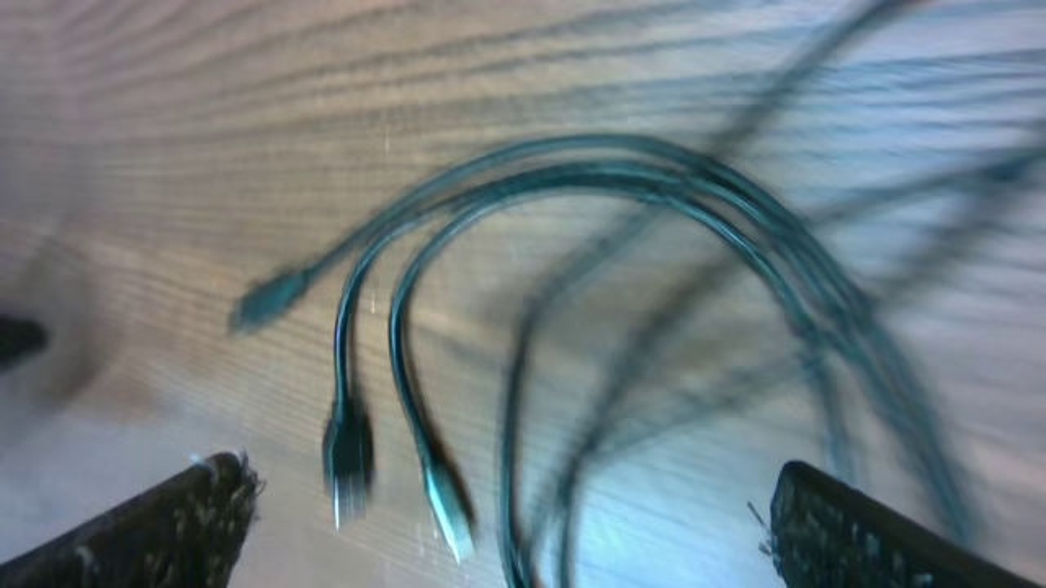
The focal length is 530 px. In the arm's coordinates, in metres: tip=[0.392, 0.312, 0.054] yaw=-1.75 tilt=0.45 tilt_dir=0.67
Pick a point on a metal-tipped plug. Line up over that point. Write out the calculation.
Metal-tipped plug: at (445, 492)
Spot straight below the gripper: (592, 387)
Gap right in the image ≈ -0.048 m
Gap up in the image ≈ -0.042 m
Image right, in the arm's axes = (cos(yaw), sin(yaw)) = (cos(-1.75), sin(-1.75)) = (-0.178, -0.984)
Image up, in the arm's axes = (-sin(yaw), cos(yaw)) = (0.984, -0.178)
Move = gap right × image right + gap up × image up = -0.048 × (-0.178, -0.984) + (-0.042) × (0.984, -0.178) = (-0.033, 0.055) m
New position = tip + move = (0.392, 0.312) + (-0.033, 0.055) = (0.359, 0.367) m
Distance to move = √((-0.033)² + 0.055²) = 0.064 m
Already lined up (within 0.02 m)? 0.064 ≥ 0.02, so no
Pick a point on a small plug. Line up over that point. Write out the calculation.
Small plug: at (347, 438)
Spot straight below the gripper: (592, 387)
Gap right in the image ≈ -0.088 m
Gap up in the image ≈ -0.030 m
Image right, in the arm's axes = (cos(yaw), sin(yaw)) = (cos(-1.75), sin(-1.75)) = (-0.178, -0.984)
Image up, in the arm's axes = (-sin(yaw), cos(yaw)) = (0.984, -0.178)
Move = gap right × image right + gap up × image up = -0.088 × (-0.178, -0.984) + (-0.030) × (0.984, -0.178) = (-0.014, 0.092) m
New position = tip + move = (0.392, 0.312) + (-0.014, 0.092) = (0.378, 0.404) m
Distance to move = √((-0.014)² + 0.092²) = 0.093 m
Already lined up (within 0.02 m)? 0.093 ≥ 0.02, so no
